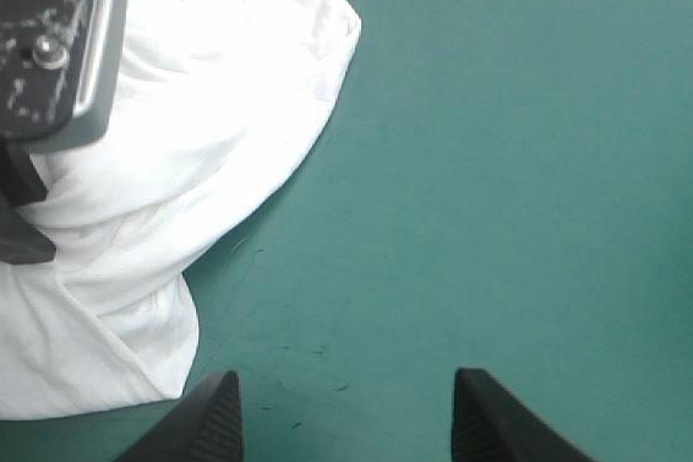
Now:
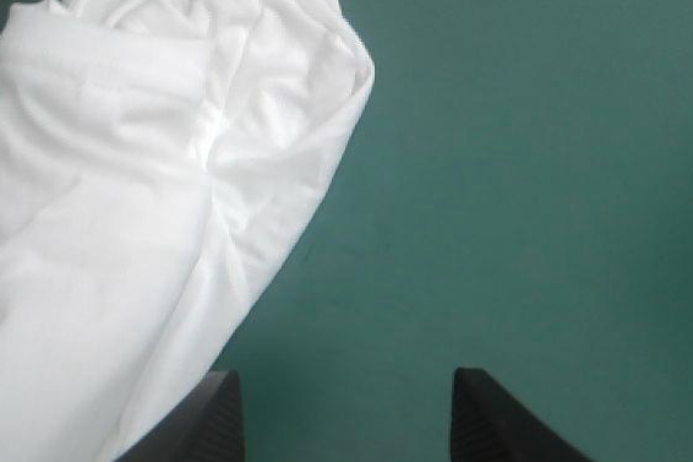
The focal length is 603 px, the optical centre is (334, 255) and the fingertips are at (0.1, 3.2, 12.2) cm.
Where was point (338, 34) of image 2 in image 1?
out of view
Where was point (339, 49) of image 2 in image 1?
[334, 8]
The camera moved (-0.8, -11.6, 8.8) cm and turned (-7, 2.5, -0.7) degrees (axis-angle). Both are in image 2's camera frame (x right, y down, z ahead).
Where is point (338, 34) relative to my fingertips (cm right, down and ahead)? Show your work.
In image 1: out of view, so can't triangulate
Estimated depth: about 28.5 cm
Right of the camera = (x - centre x) * depth / focal length = (338 - 334) * 28.5 / 603 = 0.2 cm
Down from the camera = (y - centre y) * depth / focal length = (34 - 255) * 28.5 / 603 = -10.4 cm
From the fingertips = (right, down, depth) - fingertips = (0.2, -10.4, 28.5) - (0.1, 3.2, 12.2) = (0.1, -13.6, 16.3) cm
Between the fingers? no
